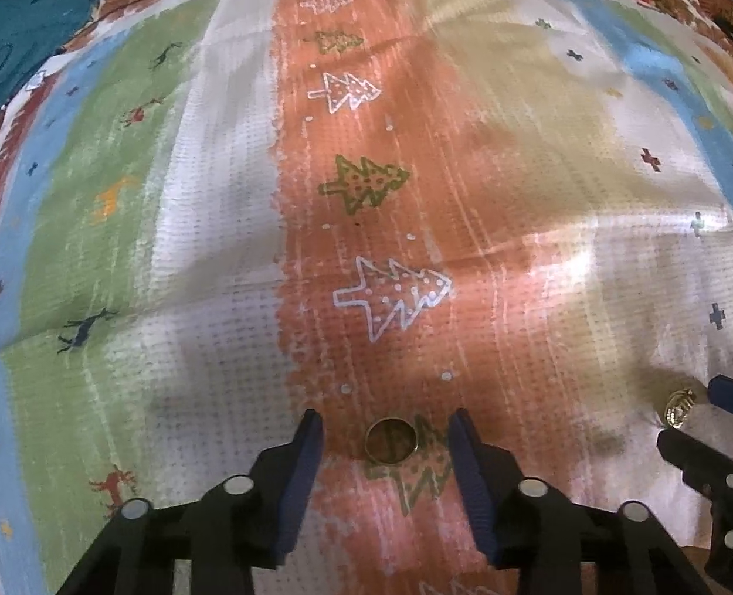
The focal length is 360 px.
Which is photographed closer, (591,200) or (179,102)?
(591,200)

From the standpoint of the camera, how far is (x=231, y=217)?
0.158 metres

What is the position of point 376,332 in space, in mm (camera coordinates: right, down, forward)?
(4, 13, 133)

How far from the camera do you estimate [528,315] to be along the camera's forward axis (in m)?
0.139

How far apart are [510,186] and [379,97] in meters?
0.090

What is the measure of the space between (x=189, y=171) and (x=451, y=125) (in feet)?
0.460

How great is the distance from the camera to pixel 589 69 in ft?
0.656

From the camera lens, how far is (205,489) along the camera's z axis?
0.113 meters

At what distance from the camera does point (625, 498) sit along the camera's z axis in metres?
0.110

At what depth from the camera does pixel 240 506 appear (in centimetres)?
6.8

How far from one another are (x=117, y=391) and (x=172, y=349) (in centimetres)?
3.5

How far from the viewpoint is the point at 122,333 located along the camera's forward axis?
127 millimetres

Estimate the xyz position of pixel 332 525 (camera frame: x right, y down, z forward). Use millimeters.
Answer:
(-13, 81, 110)

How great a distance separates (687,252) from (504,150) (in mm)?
122

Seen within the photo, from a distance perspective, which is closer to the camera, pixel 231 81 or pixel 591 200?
pixel 591 200

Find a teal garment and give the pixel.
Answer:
(10, 57)

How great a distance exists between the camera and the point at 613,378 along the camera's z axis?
0.425 ft

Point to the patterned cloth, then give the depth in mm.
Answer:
(215, 227), 156 mm

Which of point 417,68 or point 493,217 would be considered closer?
point 493,217
